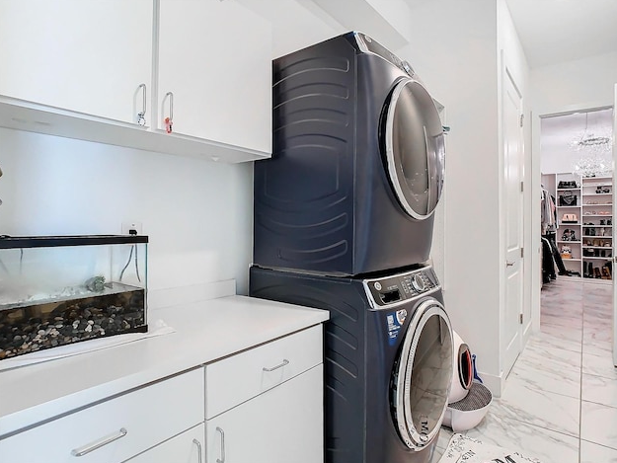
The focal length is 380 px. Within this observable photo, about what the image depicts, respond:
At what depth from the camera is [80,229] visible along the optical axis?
1302 millimetres

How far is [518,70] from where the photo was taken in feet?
10.8

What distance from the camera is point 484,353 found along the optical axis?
256cm

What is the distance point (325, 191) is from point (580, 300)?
579 centimetres

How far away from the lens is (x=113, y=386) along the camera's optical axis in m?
0.81

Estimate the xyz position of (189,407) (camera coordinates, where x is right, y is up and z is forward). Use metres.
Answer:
(-0.30, -0.44, 0.96)

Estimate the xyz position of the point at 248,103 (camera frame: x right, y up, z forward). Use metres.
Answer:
(-0.23, 0.49, 1.48)

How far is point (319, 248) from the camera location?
153 cm

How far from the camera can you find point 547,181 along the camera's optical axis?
8.73m

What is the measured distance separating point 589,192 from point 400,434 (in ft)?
29.7

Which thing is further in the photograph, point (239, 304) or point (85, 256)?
point (239, 304)

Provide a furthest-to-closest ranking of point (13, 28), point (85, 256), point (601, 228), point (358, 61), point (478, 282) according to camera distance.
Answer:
point (601, 228), point (478, 282), point (358, 61), point (85, 256), point (13, 28)

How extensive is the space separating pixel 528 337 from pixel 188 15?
13.1ft

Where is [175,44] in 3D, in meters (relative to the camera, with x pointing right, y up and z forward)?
(-0.42, 0.59, 1.22)

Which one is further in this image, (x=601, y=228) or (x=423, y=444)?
(x=601, y=228)

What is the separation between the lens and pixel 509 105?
298 cm

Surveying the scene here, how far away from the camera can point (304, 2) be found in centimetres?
217

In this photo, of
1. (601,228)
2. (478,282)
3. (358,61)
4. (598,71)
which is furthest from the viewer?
(601,228)

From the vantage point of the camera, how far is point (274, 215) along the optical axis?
5.60 feet

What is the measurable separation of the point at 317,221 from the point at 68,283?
860mm

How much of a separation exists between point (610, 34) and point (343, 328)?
11.8 ft

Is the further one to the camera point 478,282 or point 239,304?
point 478,282

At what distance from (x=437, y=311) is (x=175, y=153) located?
129cm
